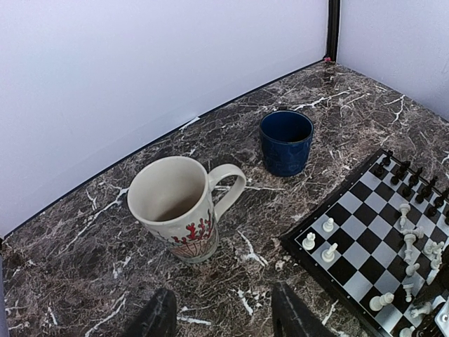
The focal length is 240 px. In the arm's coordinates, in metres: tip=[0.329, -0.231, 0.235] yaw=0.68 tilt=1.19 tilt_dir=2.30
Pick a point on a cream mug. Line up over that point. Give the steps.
Cream mug: at (170, 192)
Where the gripper would land: (246, 335)
Offset right in the picture ~ -0.084 m
Offset up in the picture ~ 0.170 m
Picture right, in the arm's axes = (cos(yaw), sin(yaw)) = (cos(0.68), sin(0.68)) = (0.778, 0.629)
Picture up, in the arm's axes = (-sin(yaw), cos(yaw)) = (-0.629, 0.778)
Move = offset right * picture right + offset up * picture up = -0.084 * (0.778, 0.629) + 0.170 * (-0.629, 0.778) = (-0.172, 0.079) m
New position = tip + move = (0.329, -0.231) + (-0.172, 0.079) = (0.157, -0.152) m
Length of the move = sqrt((-0.172)**2 + 0.079**2) = 0.189 m
Lined up before the move (within 0.02 m)? 0.189 >= 0.02, so no
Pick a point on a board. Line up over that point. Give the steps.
Board: at (367, 269)
Where the gripper would land: (246, 335)
Offset right in the picture ~ 0.169 m
Offset up in the picture ~ 0.058 m
Picture right, in the arm's axes = (cos(yaw), sin(yaw)) = (cos(0.68), sin(0.68)) = (0.778, 0.629)
Picture up, in the arm's axes = (-sin(yaw), cos(yaw)) = (-0.629, 0.778)
Move = offset right * picture right + offset up * picture up = 0.169 * (0.778, 0.629) + 0.058 * (-0.629, 0.778) = (0.095, 0.151) m
New position = tip + move = (0.329, -0.231) + (0.095, 0.151) = (0.424, -0.080) m
Length of the move = sqrt(0.095**2 + 0.151**2) = 0.178 m
Lined up before the move (within 0.02 m)? 0.178 >= 0.02, so no
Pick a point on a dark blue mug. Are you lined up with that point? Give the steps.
Dark blue mug: at (285, 130)
Where the gripper would land: (246, 335)
Offset right in the picture ~ 0.098 m
Offset up in the picture ~ 0.317 m
Picture right, in the arm's axes = (cos(yaw), sin(yaw)) = (cos(0.68), sin(0.68)) = (0.778, 0.629)
Picture up, in the arm's axes = (-sin(yaw), cos(yaw)) = (-0.629, 0.778)
Move = offset right * picture right + offset up * picture up = 0.098 * (0.778, 0.629) + 0.317 * (-0.629, 0.778) = (-0.123, 0.308) m
New position = tip + move = (0.329, -0.231) + (-0.123, 0.308) = (0.206, 0.077) m
Length of the move = sqrt((-0.123)**2 + 0.308**2) = 0.332 m
Lined up (within 0.02 m)? 0.332 >= 0.02, so no
